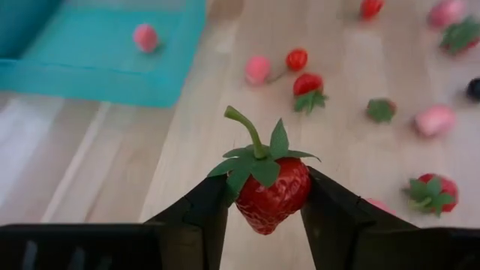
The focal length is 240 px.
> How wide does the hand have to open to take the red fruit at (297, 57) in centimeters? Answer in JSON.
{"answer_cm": 2.4}
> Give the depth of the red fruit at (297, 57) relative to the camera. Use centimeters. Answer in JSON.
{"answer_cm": 27.7}
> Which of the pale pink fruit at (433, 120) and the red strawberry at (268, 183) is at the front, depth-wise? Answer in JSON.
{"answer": "red strawberry"}
